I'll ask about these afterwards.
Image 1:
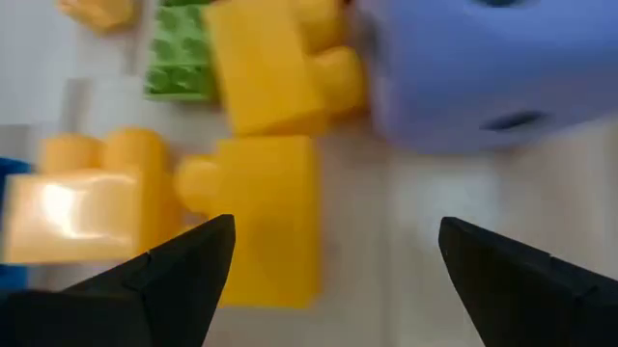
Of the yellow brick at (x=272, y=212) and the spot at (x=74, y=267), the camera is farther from the spot at (x=74, y=267).
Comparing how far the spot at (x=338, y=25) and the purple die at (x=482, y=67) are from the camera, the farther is the spot at (x=338, y=25).
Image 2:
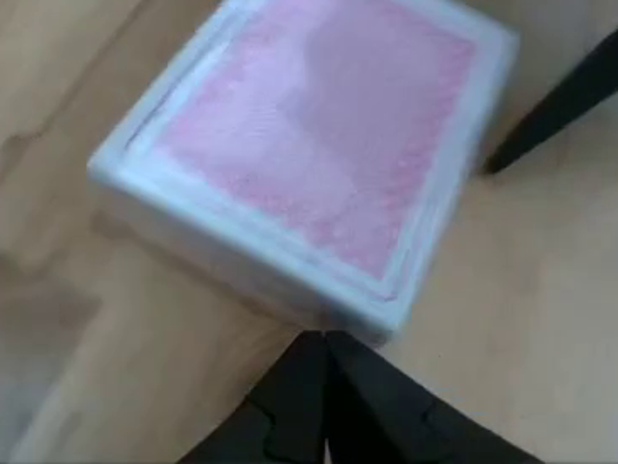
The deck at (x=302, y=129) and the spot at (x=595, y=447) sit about 4 inches from each other.
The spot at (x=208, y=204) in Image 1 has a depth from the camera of 5 inches.
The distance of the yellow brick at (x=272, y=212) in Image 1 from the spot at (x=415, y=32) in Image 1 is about 3 inches.
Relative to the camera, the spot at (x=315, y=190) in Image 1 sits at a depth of 5 inches.
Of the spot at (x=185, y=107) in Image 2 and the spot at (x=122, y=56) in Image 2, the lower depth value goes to the spot at (x=185, y=107) in Image 2.
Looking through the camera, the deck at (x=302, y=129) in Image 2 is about 4 inches away.
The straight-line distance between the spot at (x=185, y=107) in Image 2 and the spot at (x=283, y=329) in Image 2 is 2 inches.
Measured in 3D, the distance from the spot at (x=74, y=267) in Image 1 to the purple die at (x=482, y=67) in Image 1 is 8 inches.
